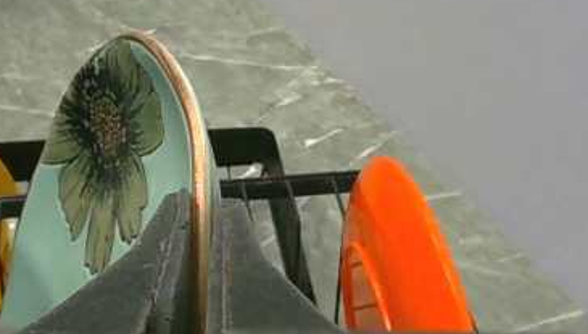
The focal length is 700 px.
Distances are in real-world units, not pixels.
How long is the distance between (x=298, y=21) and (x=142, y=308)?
745 millimetres

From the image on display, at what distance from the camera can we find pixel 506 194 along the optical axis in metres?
0.66

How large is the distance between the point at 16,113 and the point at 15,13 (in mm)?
156

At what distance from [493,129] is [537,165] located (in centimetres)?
4.9

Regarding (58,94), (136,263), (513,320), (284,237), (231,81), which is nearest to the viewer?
(136,263)

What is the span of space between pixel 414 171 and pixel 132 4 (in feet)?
1.24

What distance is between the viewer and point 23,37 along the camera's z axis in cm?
73.4

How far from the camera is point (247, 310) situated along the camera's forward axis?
0.09 meters

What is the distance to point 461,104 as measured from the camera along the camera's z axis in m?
0.66

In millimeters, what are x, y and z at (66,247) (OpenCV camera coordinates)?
(-75, 26, 225)

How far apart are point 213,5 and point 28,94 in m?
0.25

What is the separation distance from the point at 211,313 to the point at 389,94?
26.10 inches

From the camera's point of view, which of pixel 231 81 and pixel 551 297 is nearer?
pixel 551 297

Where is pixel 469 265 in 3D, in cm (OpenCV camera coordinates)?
(15.6, 8.7, 65.1)

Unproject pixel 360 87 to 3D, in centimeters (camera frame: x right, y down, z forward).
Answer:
(7.0, -8.7, 76.7)

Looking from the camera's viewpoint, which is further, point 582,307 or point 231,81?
point 231,81

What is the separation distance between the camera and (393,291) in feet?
0.79

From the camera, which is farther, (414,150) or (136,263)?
(414,150)

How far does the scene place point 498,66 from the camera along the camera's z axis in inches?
24.33

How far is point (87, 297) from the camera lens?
9.0 cm

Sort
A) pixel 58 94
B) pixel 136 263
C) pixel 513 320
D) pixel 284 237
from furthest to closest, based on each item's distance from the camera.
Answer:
1. pixel 58 94
2. pixel 513 320
3. pixel 284 237
4. pixel 136 263

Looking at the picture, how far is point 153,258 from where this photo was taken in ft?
0.34

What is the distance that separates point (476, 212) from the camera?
694 mm
